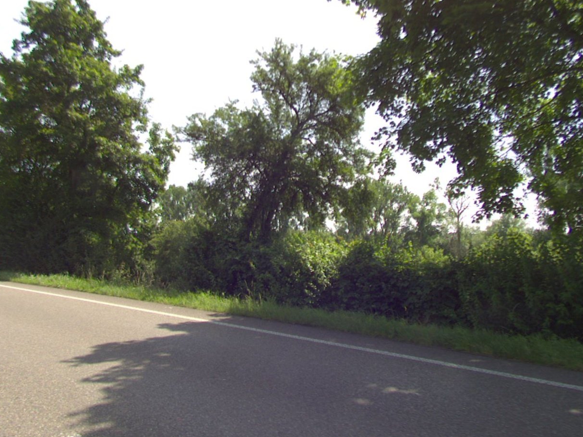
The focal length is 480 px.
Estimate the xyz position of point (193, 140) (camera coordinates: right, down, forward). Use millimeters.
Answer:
(-2849, -2211, 13752)

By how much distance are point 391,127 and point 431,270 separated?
3.04 meters

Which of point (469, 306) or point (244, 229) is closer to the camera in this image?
point (469, 306)

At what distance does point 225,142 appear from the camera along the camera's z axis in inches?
517

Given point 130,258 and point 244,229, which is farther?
point 130,258

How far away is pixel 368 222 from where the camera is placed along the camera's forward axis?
51.4 feet

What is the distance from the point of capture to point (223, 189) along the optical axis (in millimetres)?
13345

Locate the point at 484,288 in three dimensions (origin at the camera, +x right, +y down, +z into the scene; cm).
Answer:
(329, 116, 838)

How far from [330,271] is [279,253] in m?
2.10

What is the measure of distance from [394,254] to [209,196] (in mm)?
6054

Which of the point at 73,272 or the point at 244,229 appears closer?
the point at 244,229

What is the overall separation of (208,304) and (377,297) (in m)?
32.7

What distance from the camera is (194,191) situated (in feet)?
45.3

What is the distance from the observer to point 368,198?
15734 millimetres

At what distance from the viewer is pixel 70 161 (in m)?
16.6

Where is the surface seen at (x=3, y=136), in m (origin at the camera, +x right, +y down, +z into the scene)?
(-11.88, -3.26, 19.06)

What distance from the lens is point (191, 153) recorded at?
14311mm

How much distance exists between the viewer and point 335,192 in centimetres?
1396

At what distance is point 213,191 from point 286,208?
141 inches

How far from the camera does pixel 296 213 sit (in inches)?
624

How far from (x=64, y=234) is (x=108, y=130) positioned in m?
3.94

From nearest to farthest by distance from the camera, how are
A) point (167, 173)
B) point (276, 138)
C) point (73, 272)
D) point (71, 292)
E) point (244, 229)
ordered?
point (71, 292) → point (244, 229) → point (276, 138) → point (73, 272) → point (167, 173)

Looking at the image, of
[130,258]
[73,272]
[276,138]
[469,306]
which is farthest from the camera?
[130,258]
